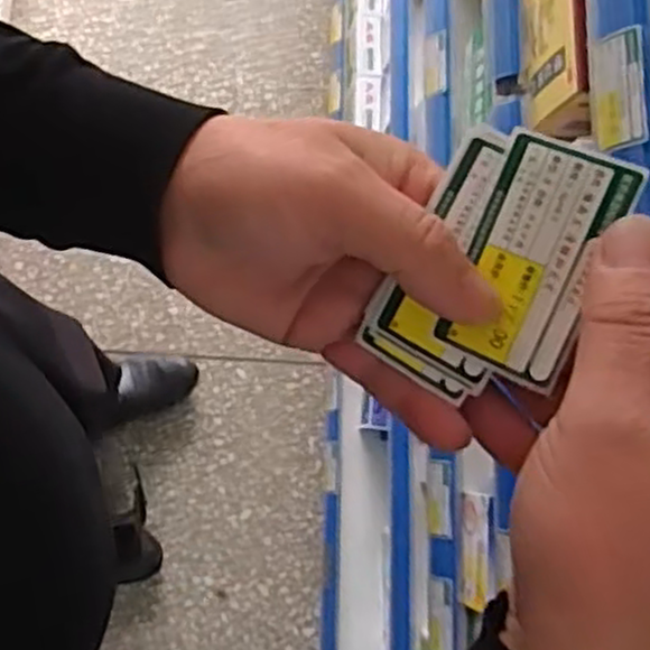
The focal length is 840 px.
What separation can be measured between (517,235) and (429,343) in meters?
0.04

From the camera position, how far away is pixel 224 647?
1321 mm

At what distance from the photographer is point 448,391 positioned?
11.02 inches

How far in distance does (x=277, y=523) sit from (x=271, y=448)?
0.12m

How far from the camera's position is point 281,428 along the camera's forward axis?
4.482ft

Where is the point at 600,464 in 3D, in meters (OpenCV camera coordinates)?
(0.066, 0.033, 0.220)

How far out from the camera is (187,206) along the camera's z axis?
26.6 cm

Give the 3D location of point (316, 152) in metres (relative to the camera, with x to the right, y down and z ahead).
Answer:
(-0.003, -0.053, 0.256)

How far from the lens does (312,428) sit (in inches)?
54.34

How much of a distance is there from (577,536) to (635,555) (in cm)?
1.3

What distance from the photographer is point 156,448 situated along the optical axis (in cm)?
133.0

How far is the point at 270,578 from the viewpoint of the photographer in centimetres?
133.5

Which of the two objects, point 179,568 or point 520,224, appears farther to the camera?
point 179,568

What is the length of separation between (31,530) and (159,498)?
956 millimetres

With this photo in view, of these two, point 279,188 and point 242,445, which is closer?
point 279,188

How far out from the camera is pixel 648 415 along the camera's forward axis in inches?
8.70

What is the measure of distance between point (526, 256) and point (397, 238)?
43mm

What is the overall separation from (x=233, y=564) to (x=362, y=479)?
0.27 m

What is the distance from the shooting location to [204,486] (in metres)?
1.34

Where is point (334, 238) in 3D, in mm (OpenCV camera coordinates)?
(2, -27, 256)

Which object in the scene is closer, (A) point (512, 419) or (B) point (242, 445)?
(A) point (512, 419)
